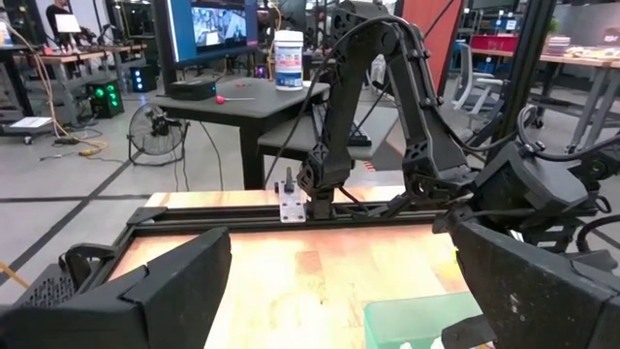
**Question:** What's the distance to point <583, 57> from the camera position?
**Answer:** around 328 centimeters

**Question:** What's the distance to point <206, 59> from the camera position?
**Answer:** around 112 centimeters

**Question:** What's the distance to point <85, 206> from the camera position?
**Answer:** around 225 centimeters

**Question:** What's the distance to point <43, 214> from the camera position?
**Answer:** around 214 centimeters

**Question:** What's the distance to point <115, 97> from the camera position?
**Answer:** around 440 centimeters

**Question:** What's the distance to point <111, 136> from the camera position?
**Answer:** around 367 centimeters

